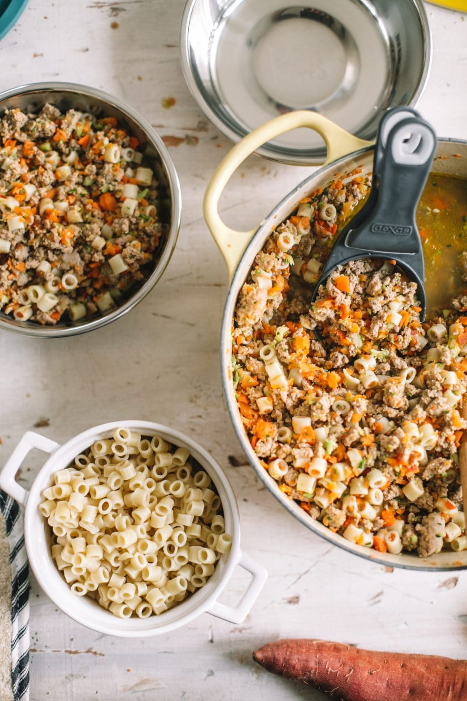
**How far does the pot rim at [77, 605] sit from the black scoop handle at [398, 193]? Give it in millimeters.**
295 millimetres

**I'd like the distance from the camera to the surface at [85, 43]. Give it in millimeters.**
517 millimetres

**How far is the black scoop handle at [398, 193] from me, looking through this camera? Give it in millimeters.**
415 millimetres

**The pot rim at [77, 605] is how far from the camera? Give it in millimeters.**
459 millimetres

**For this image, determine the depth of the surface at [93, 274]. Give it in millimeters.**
494 millimetres

